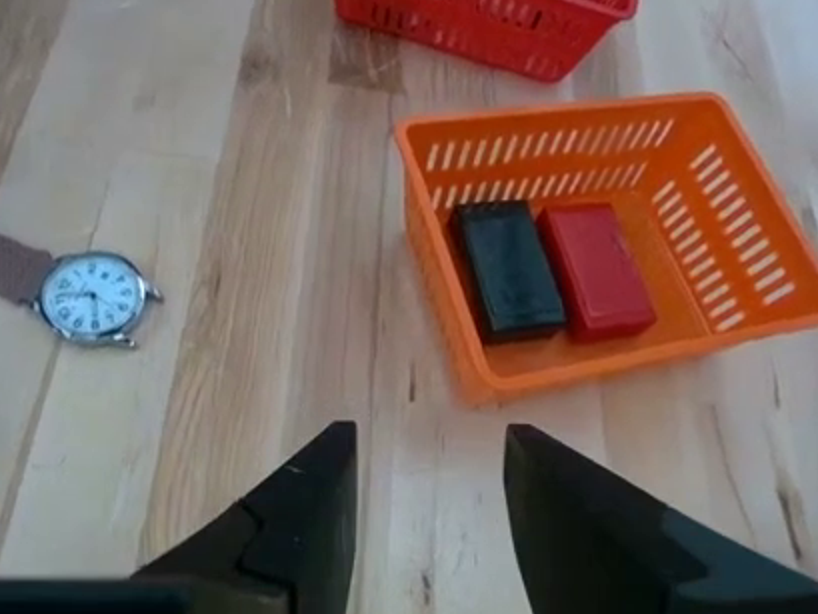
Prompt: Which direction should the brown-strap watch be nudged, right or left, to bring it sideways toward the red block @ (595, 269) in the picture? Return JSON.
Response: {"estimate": "right"}

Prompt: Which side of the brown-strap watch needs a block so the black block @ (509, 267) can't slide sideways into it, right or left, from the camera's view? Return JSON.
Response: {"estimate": "right"}

